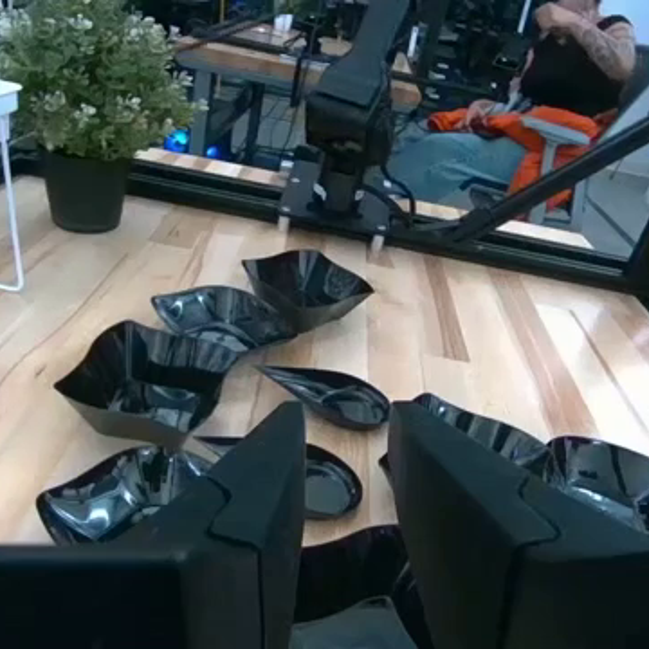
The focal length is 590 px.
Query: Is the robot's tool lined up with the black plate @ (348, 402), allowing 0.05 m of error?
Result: no
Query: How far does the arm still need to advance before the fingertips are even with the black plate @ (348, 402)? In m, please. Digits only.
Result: 0.263
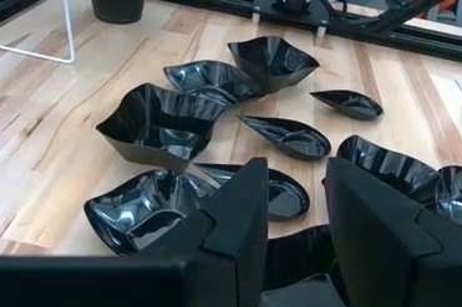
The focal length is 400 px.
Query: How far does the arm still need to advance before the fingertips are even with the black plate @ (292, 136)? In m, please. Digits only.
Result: 0.270
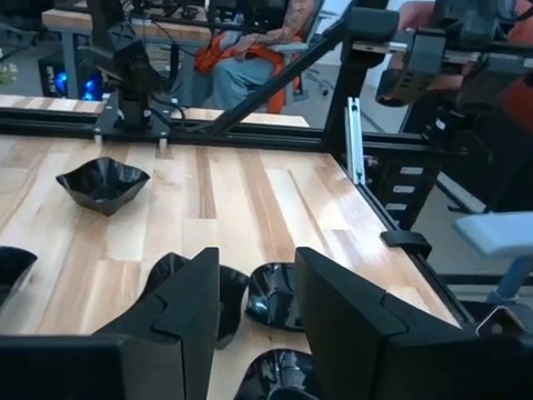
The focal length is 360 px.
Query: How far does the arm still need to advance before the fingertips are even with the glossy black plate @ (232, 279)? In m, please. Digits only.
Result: 0.182
